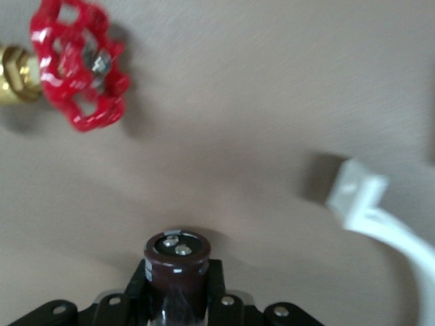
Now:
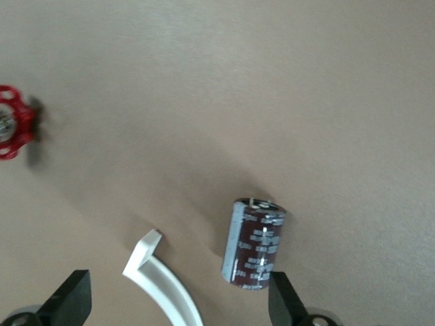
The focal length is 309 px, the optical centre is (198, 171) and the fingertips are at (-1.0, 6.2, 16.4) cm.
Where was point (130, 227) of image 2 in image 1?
[310, 172]
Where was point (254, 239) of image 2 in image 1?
out of view
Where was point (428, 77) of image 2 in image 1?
out of view
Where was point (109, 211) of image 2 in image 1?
[273, 160]
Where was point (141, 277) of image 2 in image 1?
[375, 225]
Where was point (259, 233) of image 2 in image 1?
out of view
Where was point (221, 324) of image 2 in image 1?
out of view
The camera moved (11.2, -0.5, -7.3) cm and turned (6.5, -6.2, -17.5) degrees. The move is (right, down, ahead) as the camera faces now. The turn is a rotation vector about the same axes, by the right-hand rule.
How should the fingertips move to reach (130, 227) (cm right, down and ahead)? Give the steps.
Match in image 1: (310, 172)
Lens distortion: small
With the camera's turn undone = (310, 172) rotated by (-6.5, 6.2, 17.5) degrees = (339, 249)
Disparity in x = 339 - 130 = 209 px
Pixels from centre = 339 - 198 = 141 px
Depth = (focal length · move right - pixels from centre · move ahead) / disparity = (309 · 11.2 - 141 · (-7.3)) / 209 = (3460.8 - (-1029.3)) / 209 = 4490.1 / 209 = 21.5 cm
Right of the camera = (x - centre x) · depth / focal length = (130 - 198) · 21.5 / 309 = -4.7 cm
Down from the camera = (y - centre y) · depth / focal length = (227 - 171) · 21.5 / 309 = 3.9 cm
From the fingertips = (right, down, depth) - fingertips = (-4.7, 3.9, 21.5) - (-1.0, 6.2, 16.4) = (-3.7, -2.3, 5.1) cm
Would the fingertips close on that exact spot? no
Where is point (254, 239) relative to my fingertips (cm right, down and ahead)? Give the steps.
Match in image 1: out of view, so can't triangulate
Depth ≈ 16.8 cm
Right of the camera = (x - centre x) · depth / focal length = (254 - 198) · 16.8 / 309 = 3.0 cm
Down from the camera = (y - centre y) · depth / focal length = (239 - 171) · 16.8 / 309 = 3.7 cm
From the fingertips = (right, down, depth) - fingertips = (3.0, 3.7, 16.8) - (-1.0, 6.2, 16.4) = (4.0, -2.5, 0.4) cm
Would the fingertips close on that exact spot? no
